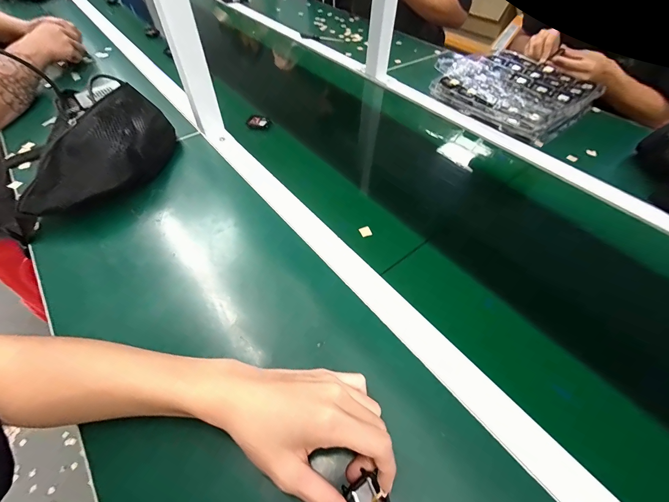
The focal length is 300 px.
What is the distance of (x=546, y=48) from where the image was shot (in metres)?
0.752

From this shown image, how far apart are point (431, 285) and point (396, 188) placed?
418 millimetres

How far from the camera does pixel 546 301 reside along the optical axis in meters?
0.476

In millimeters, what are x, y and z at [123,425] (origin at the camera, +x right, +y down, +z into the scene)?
(-198, 164, 281)

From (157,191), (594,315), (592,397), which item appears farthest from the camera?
(157,191)

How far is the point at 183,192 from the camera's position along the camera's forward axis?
2.291 ft

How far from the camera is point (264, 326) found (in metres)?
0.908

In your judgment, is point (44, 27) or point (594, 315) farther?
point (44, 27)

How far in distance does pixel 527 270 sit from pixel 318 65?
1569 millimetres

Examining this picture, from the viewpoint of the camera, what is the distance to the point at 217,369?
0.877 feet

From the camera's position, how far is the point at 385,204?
96.9 centimetres

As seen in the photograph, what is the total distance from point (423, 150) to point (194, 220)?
668 millimetres

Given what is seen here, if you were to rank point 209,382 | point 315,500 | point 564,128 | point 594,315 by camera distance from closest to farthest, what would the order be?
point 315,500 → point 209,382 → point 594,315 → point 564,128

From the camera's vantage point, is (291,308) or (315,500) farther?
(291,308)

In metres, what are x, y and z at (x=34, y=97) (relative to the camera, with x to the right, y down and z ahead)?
(-0.639, -0.328, 0.637)

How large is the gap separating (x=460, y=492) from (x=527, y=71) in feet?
2.790

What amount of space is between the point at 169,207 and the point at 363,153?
0.558 meters

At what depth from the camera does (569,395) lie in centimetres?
38.1

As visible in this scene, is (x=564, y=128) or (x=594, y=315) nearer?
(x=594, y=315)

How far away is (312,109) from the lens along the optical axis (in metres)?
1.483

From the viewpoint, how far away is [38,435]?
913 mm

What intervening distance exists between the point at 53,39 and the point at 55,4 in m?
0.736

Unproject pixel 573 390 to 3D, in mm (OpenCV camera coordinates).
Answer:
(304, 177, 380)
